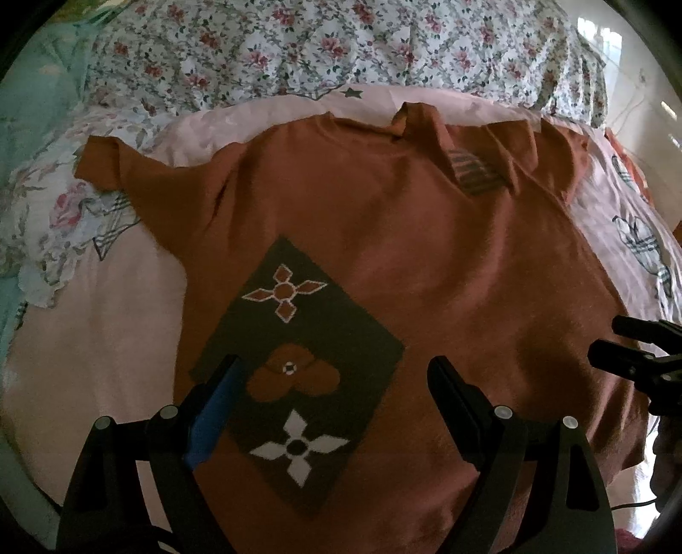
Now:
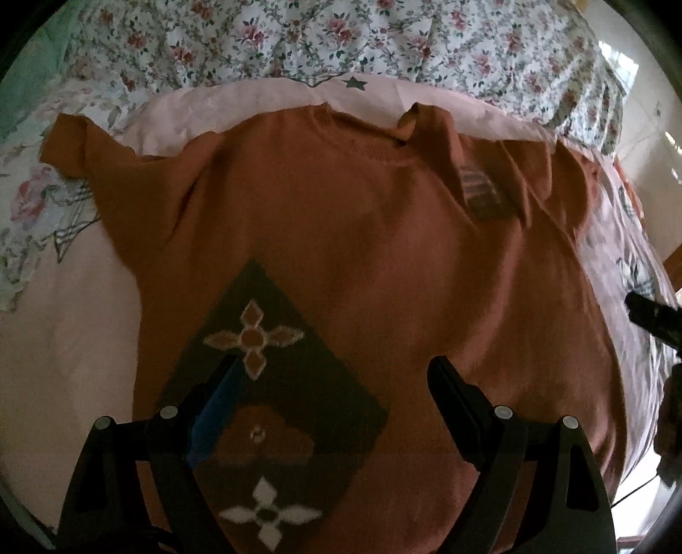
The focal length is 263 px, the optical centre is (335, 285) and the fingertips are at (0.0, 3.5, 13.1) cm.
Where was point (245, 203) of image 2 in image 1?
[270, 197]
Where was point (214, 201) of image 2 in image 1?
[243, 197]
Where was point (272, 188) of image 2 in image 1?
[291, 183]
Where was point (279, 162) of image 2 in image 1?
[295, 163]
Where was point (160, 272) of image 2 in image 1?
[201, 253]
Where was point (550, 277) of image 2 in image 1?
[543, 233]
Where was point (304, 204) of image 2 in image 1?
[319, 193]
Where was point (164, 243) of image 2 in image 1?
[202, 233]
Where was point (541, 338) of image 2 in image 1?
[541, 282]
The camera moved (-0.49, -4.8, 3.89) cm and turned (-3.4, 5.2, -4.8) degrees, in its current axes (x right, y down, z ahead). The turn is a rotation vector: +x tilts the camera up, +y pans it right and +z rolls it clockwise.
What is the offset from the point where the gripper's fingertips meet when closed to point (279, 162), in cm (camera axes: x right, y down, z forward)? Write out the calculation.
Same point in image 1: (295, 163)
Lens distortion: too large to triangulate
Estimated depth ~ 25.0 cm
Right of the camera ~ -5.8 cm
Down from the camera ~ -13.0 cm
Offset = (right, down, depth) - fingertips = (-5.8, -13.0, 25.0) - (0.0, 3.5, 13.1) = (-5.8, -16.5, 11.9) cm
Between the fingers? no
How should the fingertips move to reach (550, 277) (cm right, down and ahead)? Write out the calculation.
Same point in image 1: (543, 233)
Lens distortion: too large to triangulate
Estimated depth ~ 21.7 cm
Right of the camera ~ 23.7 cm
Down from the camera ~ -0.9 cm
Offset = (right, down, depth) - fingertips = (23.7, -0.9, 21.7) - (0.0, 3.5, 13.1) = (23.7, -4.4, 8.6) cm
Between the fingers? no
